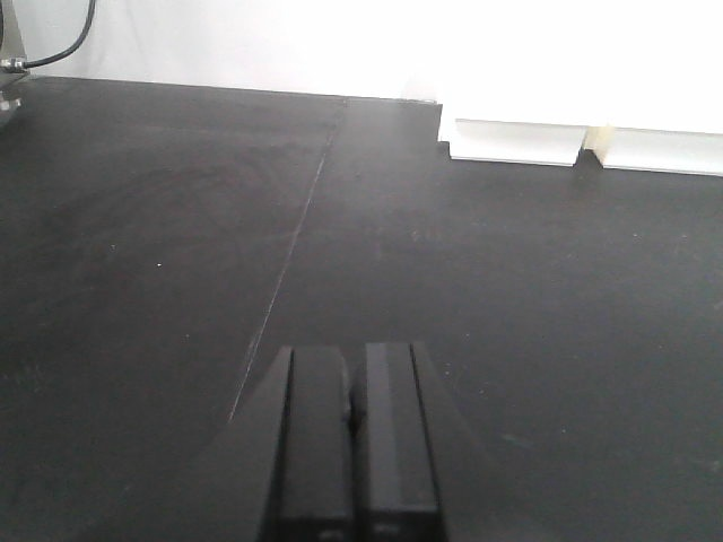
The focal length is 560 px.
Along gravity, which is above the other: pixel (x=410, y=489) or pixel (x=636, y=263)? Pixel (x=410, y=489)
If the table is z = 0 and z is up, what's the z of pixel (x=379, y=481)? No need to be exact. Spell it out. One hundred seventy-three millimetres
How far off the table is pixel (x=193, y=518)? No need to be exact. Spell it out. One hundred seventy-nine millimetres
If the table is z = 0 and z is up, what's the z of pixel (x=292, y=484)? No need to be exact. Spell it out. One hundred seventy-two millimetres
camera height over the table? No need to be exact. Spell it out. Two hundred forty millimetres
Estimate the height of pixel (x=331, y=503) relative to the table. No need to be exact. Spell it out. One hundred seventy-three millimetres
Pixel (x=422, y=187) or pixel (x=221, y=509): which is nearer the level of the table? Pixel (x=422, y=187)
